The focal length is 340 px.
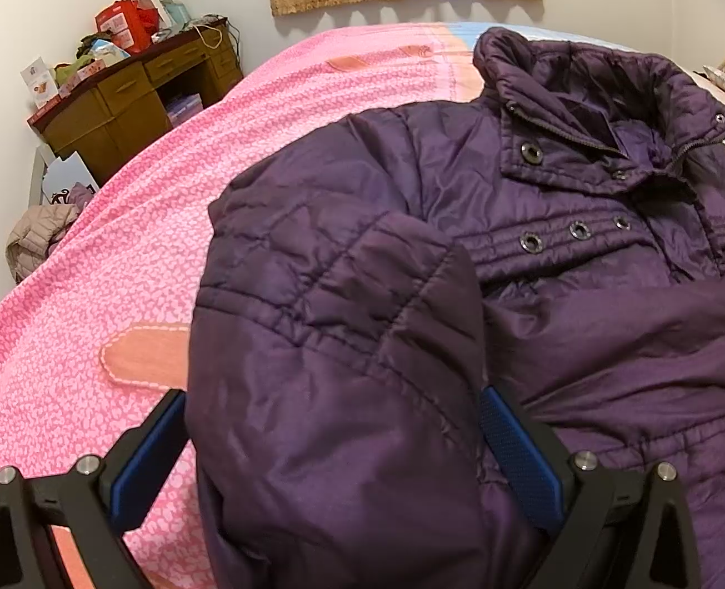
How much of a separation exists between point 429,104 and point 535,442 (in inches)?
7.79

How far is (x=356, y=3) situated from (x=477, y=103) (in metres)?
1.792

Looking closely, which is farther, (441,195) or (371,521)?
(441,195)

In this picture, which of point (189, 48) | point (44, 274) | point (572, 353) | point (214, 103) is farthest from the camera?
point (214, 103)

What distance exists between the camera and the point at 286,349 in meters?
0.085

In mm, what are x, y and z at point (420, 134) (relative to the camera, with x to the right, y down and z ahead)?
(33, -87, 171)

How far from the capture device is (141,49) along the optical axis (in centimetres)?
112.8

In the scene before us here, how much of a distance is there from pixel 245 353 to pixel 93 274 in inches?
6.78

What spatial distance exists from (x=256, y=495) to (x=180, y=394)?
1.93 inches

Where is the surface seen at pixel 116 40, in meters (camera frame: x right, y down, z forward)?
(-1.195, -1.298, 1.009)

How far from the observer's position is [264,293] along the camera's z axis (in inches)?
3.67

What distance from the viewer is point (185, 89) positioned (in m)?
1.396

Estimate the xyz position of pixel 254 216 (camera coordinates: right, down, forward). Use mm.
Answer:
(-38, -28, 116)

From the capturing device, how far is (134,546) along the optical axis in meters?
0.076

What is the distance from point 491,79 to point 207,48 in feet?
5.938

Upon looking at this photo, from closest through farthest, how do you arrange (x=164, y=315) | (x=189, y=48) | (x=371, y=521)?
1. (x=371, y=521)
2. (x=164, y=315)
3. (x=189, y=48)

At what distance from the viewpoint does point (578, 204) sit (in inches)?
5.48

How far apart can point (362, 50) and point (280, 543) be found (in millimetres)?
636

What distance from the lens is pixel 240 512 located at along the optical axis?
0.065 meters

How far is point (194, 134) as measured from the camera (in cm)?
30.0

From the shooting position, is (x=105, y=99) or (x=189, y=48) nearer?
(x=105, y=99)

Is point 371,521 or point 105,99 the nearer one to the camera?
point 371,521

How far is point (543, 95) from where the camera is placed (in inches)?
6.21
